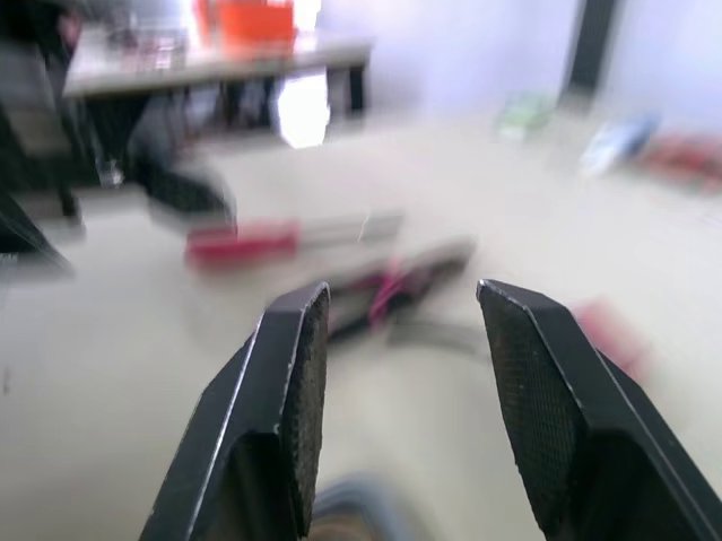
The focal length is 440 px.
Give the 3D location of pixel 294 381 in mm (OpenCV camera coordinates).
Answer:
(-10, 16, 63)

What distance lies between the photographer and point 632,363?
235mm

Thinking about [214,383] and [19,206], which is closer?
[214,383]

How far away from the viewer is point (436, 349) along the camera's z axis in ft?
0.829

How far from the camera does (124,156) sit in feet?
0.705

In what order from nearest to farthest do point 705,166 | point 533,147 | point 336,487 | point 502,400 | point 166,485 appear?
point 166,485, point 502,400, point 336,487, point 705,166, point 533,147

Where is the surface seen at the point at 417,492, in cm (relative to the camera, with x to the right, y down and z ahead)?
(2.2, 8.7, 17.2)

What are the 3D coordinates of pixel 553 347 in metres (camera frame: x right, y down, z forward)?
(0.029, 0.011, 0.066)

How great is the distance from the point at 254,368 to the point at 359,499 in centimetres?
12.2

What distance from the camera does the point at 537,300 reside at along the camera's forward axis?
77 mm

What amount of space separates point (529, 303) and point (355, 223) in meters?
0.310

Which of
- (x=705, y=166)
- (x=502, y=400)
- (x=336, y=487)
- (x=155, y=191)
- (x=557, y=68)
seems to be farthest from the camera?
(x=557, y=68)

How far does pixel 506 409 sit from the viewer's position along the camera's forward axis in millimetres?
84

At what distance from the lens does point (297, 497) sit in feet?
0.201

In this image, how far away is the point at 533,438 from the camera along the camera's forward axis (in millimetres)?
70

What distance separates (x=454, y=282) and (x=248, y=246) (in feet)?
0.502

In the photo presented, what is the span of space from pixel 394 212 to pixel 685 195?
0.284 meters

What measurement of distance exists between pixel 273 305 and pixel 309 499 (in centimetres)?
3.2

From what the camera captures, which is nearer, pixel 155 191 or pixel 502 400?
pixel 502 400

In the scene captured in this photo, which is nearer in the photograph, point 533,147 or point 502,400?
point 502,400

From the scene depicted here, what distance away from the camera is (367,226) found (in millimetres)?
374

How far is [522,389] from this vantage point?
7.5 cm

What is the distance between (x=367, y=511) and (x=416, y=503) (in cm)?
2.1
